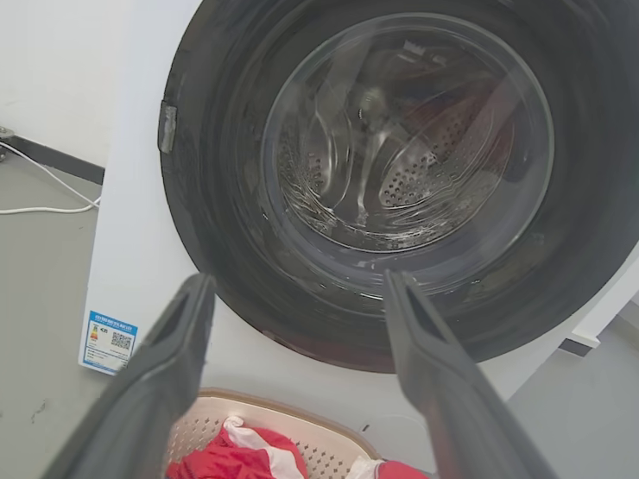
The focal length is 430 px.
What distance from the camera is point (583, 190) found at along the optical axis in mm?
423

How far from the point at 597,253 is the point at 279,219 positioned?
34.8 centimetres

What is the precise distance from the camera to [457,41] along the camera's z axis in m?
0.40

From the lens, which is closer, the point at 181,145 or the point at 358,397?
the point at 181,145

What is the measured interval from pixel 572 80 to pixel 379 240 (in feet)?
0.89

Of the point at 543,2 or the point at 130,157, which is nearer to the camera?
the point at 543,2

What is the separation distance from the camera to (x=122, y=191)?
486 millimetres

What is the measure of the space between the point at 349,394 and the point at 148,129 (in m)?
0.44

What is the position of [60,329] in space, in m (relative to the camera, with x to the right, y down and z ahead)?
(-0.441, 0.153, 0.706)

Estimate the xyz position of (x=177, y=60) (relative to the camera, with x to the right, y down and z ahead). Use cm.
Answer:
(-13.0, -16.4, 39.0)

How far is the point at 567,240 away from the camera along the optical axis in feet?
1.46

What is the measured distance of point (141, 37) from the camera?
16.11 inches

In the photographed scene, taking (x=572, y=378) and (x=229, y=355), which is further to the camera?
(x=572, y=378)

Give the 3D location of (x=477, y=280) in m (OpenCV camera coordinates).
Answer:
(0.186, 0.049, 0.497)

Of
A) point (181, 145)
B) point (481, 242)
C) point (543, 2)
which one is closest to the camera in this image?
point (543, 2)

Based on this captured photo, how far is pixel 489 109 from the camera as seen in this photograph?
0.44m

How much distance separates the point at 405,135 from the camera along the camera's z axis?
0.48 m

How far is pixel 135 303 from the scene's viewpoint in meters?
0.56

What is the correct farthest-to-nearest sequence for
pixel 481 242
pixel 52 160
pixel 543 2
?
1. pixel 52 160
2. pixel 481 242
3. pixel 543 2

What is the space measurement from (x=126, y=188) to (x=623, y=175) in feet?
1.70

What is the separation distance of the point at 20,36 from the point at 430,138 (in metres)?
1.01

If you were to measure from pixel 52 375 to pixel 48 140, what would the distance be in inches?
28.00

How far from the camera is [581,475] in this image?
0.87 metres
